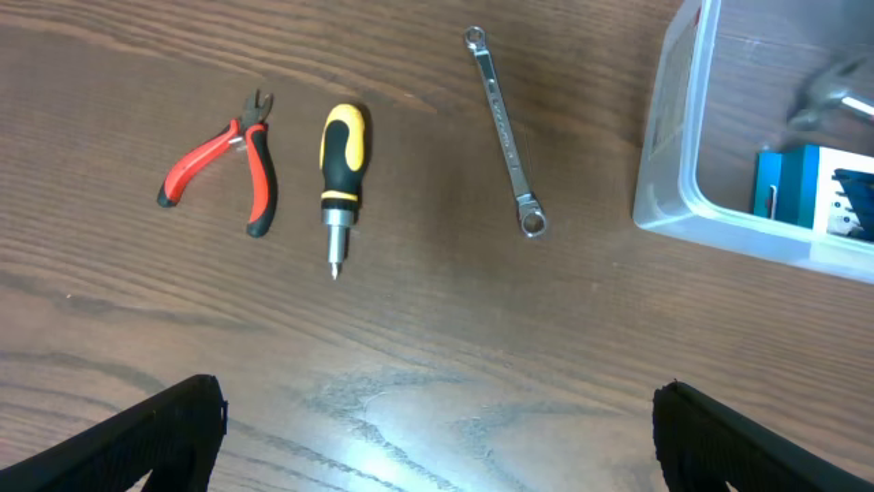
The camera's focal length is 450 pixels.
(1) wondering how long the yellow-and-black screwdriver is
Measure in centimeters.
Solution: 10.9
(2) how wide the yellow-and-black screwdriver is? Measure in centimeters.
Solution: 2.3
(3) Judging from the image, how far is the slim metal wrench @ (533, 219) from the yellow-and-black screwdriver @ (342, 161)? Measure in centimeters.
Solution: 13.8
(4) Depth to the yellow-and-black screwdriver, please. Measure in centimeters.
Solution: 30.0
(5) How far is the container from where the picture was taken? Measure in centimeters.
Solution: 33.0
